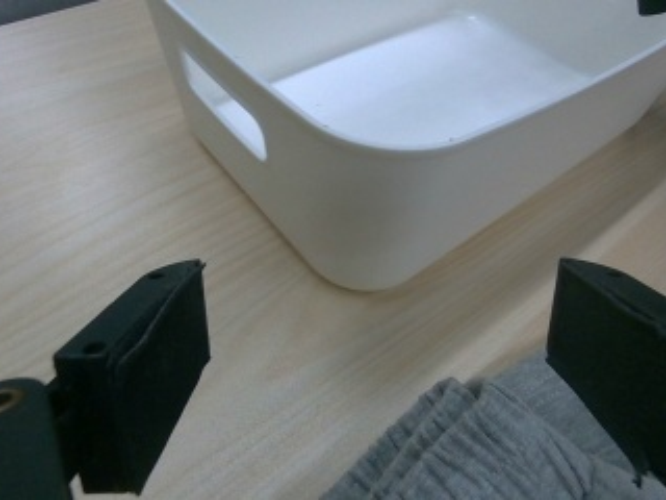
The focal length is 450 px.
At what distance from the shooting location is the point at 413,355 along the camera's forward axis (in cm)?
19.5

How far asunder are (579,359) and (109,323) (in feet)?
0.28

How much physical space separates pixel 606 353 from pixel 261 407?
135 mm

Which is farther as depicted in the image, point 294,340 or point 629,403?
point 294,340

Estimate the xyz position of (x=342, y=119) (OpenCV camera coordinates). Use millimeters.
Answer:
(6, -83, 287)

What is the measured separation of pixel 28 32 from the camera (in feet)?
1.12

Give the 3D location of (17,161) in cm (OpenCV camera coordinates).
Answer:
(-17.9, -5.0, 25.9)

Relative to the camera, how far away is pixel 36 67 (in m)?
0.32

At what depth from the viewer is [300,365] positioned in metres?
0.19

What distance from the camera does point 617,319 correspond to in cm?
7.6

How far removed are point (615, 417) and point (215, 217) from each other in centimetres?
20.1

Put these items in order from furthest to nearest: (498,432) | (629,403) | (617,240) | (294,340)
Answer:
1. (617,240)
2. (294,340)
3. (498,432)
4. (629,403)

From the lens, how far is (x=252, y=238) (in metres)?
0.23

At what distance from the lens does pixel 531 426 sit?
0.14m

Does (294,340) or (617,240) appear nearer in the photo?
(294,340)

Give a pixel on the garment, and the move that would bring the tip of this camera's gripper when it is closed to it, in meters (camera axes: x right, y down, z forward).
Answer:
(485,446), offset (0.034, 0.052, 0.022)

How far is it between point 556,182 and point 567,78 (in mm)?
110

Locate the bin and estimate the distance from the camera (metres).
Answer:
[402, 198], 0.151 metres

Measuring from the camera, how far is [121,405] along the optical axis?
2.59 inches
